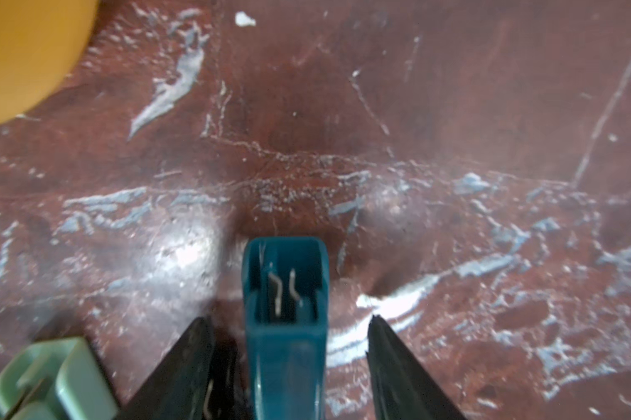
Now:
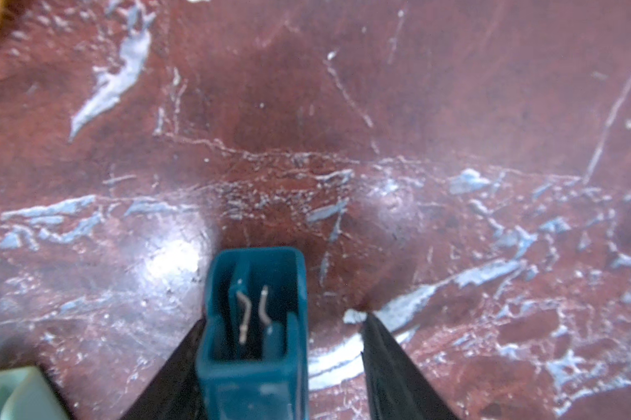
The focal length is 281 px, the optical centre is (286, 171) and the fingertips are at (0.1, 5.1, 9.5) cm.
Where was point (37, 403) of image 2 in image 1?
[84, 370]
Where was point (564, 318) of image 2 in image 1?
[553, 308]
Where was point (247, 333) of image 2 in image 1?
[281, 305]
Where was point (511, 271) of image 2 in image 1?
[506, 264]
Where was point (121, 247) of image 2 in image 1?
[166, 234]
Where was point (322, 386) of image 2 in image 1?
[334, 364]
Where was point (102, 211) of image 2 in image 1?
[151, 201]
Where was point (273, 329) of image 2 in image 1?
[303, 302]
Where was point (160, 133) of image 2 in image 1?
[206, 135]
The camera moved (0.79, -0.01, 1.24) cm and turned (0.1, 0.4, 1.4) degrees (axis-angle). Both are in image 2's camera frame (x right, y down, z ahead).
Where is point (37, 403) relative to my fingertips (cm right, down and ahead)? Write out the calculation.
Same point in image 1: (84, 370)
Lens distortion: small
Without the rotation = (84, 370) rotated by (-0.1, -0.4, -1.4) degrees = (86, 377)
Disparity in x = 86 - 37 = 49 px
Pixels from centre = 86 - 286 = -200 px
Depth = (focal length * move right - pixels from centre * move ahead) / disparity = (281 * 0.79 - (-200) * 1.24) / 49 = (221.99 - (-248)) / 49 = 469.99 / 49 = 9.6 cm
Right of the camera ≈ -8.5 cm
Down from the camera ≈ 7.4 cm
Offset = (right, down, depth) - fingertips = (-8.5, 7.4, 9.6) - (0.1, 5.1, 9.5) = (-8.6, 2.3, 0.1) cm
Between the fingers? no
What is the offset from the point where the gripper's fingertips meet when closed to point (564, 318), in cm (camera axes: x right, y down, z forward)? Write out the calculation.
Same point in image 1: (553, 308)
Lens distortion: small
Without the rotation = (553, 308) rotated by (-0.1, -0.4, -1.4) degrees = (553, 301)
Disparity in y = 301 - 318 = -17 px
Pixels from centre = 301 - 171 = 130 px
Depth = (focal length * move down - pixels from centre * move ahead) / disparity = (281 * (-0.01) - 130 * 1.24) / (-17) = (-2.81 - 161.2) / (-17) = -164.01 / (-17) = 9.6 cm
Right of the camera ≈ 9.6 cm
Down from the camera ≈ 4.7 cm
Offset = (right, down, depth) - fingertips = (9.6, 4.7, 9.6) - (0.1, 5.1, 9.5) = (9.5, -0.4, 0.1) cm
Between the fingers? no
